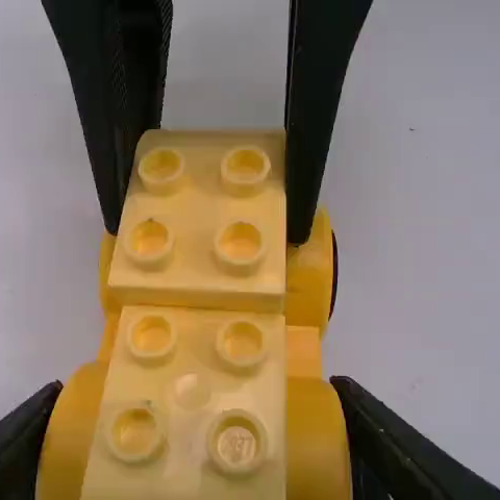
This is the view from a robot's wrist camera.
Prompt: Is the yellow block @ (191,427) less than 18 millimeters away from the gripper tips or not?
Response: no

